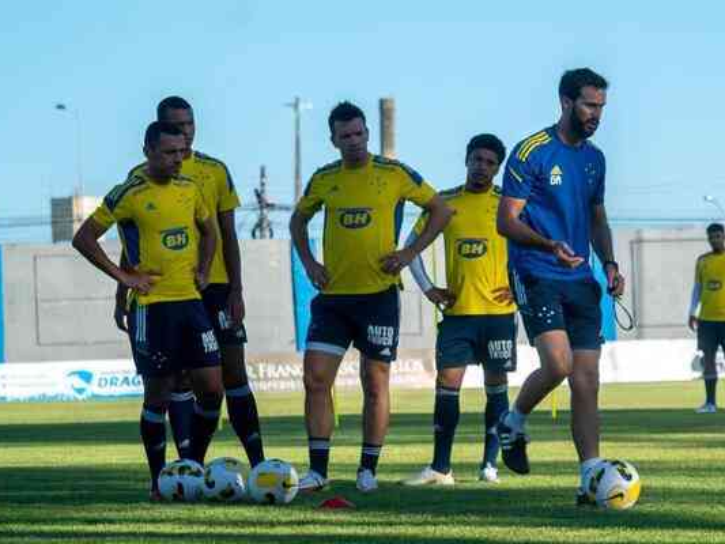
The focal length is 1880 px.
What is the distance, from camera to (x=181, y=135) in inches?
422

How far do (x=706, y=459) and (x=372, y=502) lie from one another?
449 cm

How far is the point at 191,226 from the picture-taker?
35.9 feet

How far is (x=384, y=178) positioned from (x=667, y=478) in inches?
105

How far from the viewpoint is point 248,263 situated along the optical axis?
5369 centimetres

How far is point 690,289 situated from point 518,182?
45310 mm

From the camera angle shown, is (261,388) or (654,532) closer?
(654,532)

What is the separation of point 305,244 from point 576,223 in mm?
2263

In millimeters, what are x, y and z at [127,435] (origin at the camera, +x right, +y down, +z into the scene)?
(-2583, 1799, 20673)

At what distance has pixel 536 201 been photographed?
33.2 ft

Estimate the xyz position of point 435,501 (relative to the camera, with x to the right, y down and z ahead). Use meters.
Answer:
(0.41, 1.27, 10.46)

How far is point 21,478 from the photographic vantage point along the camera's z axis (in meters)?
13.2

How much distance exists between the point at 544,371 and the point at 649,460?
167 inches

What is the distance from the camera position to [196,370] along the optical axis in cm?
1097

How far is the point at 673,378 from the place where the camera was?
146 ft

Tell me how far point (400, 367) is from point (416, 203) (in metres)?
29.8

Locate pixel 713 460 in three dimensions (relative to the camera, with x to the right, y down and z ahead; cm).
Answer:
(259, 139, 1391)

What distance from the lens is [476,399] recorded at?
33.3m

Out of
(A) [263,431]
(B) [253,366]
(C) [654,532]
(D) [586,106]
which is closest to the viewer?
(C) [654,532]

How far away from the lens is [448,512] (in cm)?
970

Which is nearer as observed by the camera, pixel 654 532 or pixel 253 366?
pixel 654 532

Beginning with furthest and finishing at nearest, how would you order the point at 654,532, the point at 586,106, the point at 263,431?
1. the point at 263,431
2. the point at 586,106
3. the point at 654,532

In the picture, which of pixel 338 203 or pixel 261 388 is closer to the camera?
pixel 338 203
